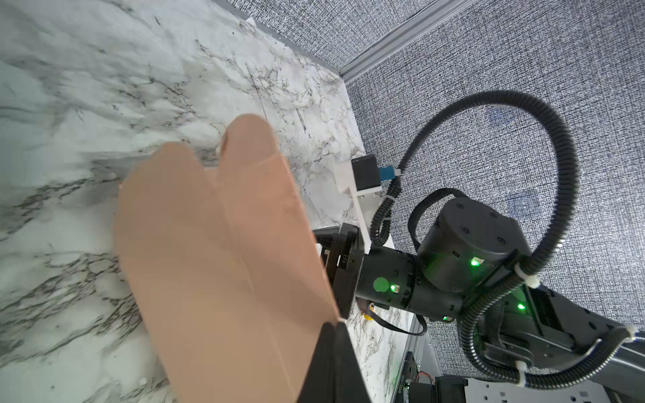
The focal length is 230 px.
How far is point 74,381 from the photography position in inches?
5.61

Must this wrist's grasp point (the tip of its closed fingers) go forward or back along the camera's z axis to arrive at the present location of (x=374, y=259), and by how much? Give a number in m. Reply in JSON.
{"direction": "forward", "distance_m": 0.115}

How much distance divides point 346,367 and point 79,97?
26.1 cm

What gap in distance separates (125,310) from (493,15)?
0.827 metres

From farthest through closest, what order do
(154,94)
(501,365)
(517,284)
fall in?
(154,94) > (501,365) > (517,284)

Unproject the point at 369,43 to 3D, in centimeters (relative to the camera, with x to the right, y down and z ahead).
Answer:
(10.8, -41.8, 62.2)

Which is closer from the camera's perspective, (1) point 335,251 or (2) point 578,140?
(1) point 335,251

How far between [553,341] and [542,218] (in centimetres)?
52.2

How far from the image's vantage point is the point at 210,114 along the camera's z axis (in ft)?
0.885

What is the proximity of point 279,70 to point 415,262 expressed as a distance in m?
0.377

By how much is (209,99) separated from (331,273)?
0.242 m

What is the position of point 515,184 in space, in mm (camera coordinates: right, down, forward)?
(474, -50, 576)

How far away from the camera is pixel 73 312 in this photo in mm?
149

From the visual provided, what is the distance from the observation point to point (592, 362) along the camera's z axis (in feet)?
0.604

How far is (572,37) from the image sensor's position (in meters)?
0.486

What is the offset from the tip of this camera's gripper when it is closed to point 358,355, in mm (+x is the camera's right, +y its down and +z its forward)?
(52, 202, 309)

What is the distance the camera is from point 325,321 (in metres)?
0.091

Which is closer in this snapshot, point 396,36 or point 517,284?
point 517,284

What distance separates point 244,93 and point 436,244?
0.306m

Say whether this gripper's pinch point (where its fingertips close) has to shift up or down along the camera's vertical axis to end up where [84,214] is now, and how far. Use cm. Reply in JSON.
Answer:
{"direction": "up", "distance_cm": 4.4}

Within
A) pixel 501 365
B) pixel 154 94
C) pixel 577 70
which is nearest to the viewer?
pixel 501 365

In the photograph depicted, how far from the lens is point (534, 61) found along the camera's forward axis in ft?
1.706

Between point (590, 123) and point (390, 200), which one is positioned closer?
point (390, 200)

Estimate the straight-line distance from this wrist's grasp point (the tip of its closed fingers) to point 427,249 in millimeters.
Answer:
119

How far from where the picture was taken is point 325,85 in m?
0.547

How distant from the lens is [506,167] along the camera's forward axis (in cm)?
57.9

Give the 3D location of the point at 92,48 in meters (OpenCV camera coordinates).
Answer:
(-0.202, -0.125, 0.192)
